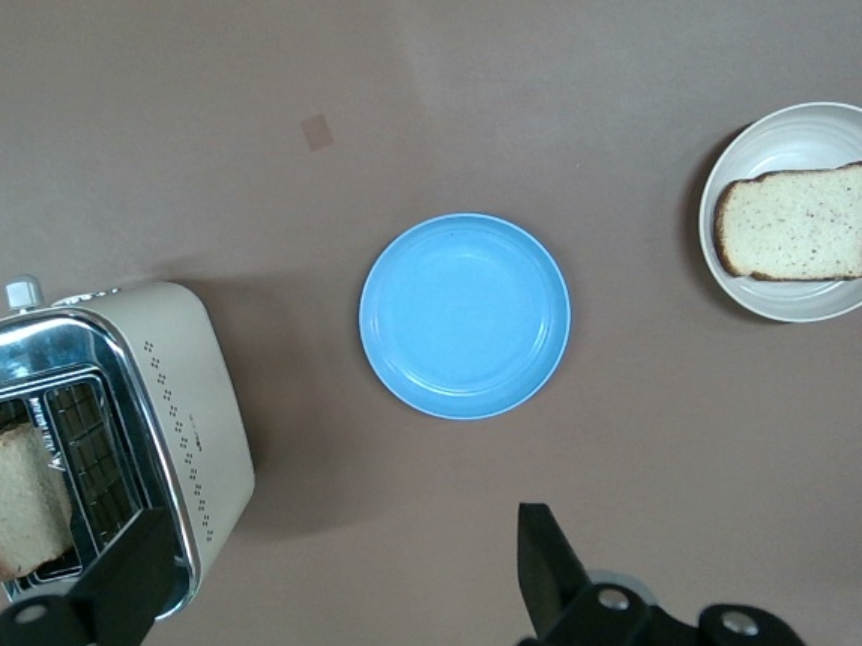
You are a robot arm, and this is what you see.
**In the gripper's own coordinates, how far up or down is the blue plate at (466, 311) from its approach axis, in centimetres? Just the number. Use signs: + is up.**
1.2

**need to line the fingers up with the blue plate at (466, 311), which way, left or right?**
right

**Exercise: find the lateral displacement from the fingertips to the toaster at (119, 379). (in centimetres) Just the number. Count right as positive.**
-17.7

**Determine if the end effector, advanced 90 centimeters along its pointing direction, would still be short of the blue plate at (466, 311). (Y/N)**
N.

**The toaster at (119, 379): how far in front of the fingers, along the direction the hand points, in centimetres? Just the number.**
24.1

